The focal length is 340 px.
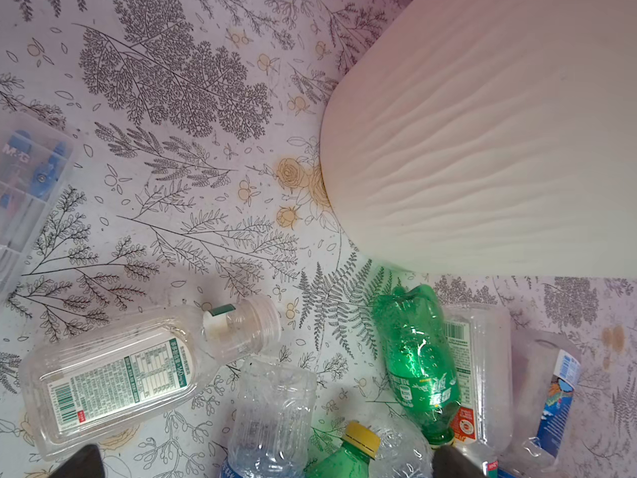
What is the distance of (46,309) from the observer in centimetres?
20.6

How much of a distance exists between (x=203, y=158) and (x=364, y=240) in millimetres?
164

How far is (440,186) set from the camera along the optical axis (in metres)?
0.239

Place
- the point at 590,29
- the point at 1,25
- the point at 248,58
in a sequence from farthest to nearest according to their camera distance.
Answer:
the point at 248,58 > the point at 1,25 > the point at 590,29

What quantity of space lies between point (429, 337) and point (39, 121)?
344 mm

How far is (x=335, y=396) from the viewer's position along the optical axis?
1.067ft

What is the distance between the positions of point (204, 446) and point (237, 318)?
4.25 inches

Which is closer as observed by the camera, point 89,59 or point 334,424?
point 89,59

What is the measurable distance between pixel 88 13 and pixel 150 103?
0.071m

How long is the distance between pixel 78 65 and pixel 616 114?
1.031ft

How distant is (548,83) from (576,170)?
0.040 metres

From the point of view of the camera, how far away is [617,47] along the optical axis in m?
0.155

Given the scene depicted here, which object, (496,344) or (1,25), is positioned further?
(496,344)

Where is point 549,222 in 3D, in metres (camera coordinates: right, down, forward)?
(0.123, -0.007, 0.205)

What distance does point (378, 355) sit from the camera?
1.180 feet

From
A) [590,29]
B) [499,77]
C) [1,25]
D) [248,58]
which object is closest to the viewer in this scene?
[590,29]

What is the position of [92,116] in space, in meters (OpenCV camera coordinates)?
(-0.169, -0.085, 0.239)

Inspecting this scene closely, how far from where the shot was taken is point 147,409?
0.186m

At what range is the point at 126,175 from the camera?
0.246 meters

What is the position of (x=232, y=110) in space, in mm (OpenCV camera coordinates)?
(-78, -104, 302)

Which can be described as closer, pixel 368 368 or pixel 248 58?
pixel 248 58

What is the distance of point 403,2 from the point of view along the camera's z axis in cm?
44.1

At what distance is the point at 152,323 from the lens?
0.200 m
